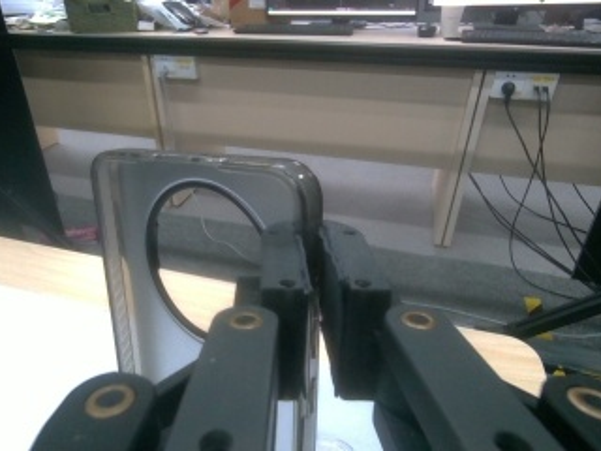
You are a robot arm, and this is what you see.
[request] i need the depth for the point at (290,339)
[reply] 0.08 metres
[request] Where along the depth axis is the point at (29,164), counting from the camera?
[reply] 1.29 metres
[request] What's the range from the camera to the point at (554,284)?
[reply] 1.52 metres
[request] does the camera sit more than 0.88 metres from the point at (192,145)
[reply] Yes
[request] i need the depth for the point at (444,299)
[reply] 1.45 metres
